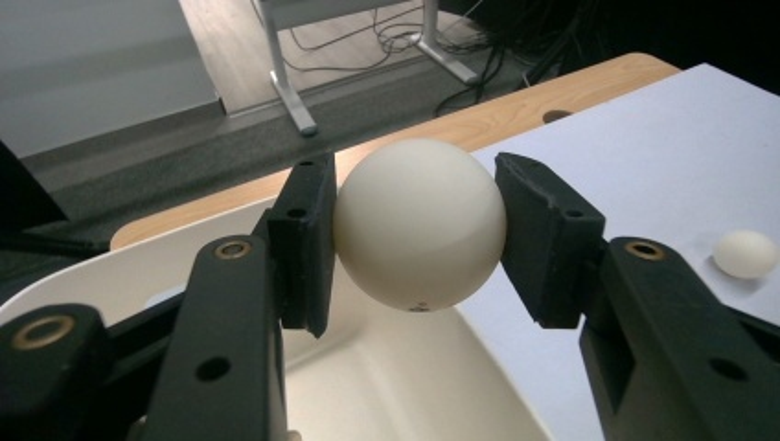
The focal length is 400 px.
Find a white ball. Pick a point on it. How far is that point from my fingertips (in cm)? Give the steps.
Where the fingertips would meet: pixel (407, 203), depth: about 10.8 cm
White ball: pixel (418, 215), depth: about 9.9 cm
Forward = object depth - fingertip depth = 9.9 - 10.8 = -0.9 cm
Right of the fingertips: about 0.2 cm
Down from the fingertips: about 0.3 cm
Distance = sqrt(forward^2 + right^2 + down^2) = sqrt((-0.9)^2 + 0.2^2 + 0.3^2) = 1.0 cm
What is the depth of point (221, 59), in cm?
209.8
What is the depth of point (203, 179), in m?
1.48
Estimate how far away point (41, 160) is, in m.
1.56
